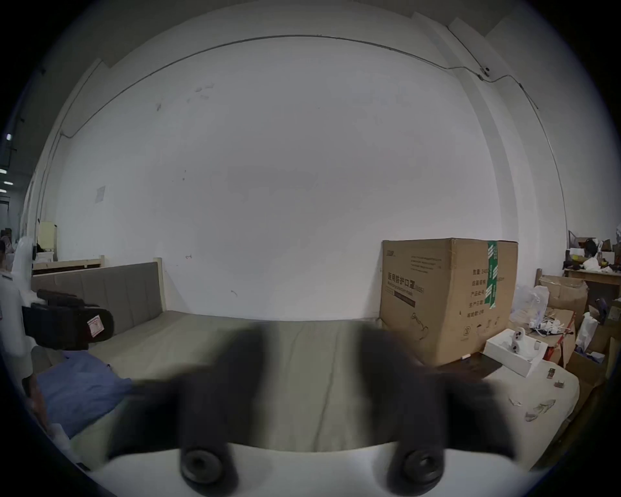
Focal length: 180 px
farther from camera: the spot at (342,370) than the spot at (195,282)?
A: No B: Yes
A
Estimate depth: the spot at (286,200).
A: 1.08 meters B: 0.57 meters
A
how far away is the spot at (429,186) from the camera in this shot
A: 2.12 meters B: 1.09 meters
B
Along the viewing direction, how far away is the spot at (265,216)?
A: 0.59 meters B: 1.08 meters
B
